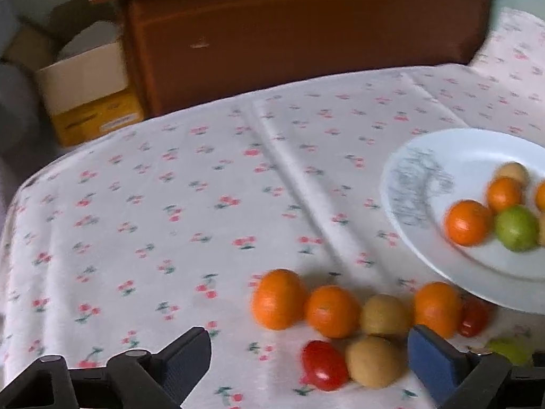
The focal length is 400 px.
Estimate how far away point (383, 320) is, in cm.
19.5
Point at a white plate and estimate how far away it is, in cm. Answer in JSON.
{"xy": [442, 168], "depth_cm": 30.7}
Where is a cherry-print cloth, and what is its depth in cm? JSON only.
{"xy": [150, 233], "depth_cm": 26.7}
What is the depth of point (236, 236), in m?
0.265
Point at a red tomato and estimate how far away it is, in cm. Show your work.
Pixel: (324, 367)
Endpoints: (303, 370), (344, 360)
Apparent size = √((344 − 303)² + (370 − 360)²) = 42 px
Physical size ≈ 2.1 cm
Distance = focal length × physical size / apparent size = 400 × 2.1 / 42 = 20.0 cm
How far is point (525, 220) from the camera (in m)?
0.232
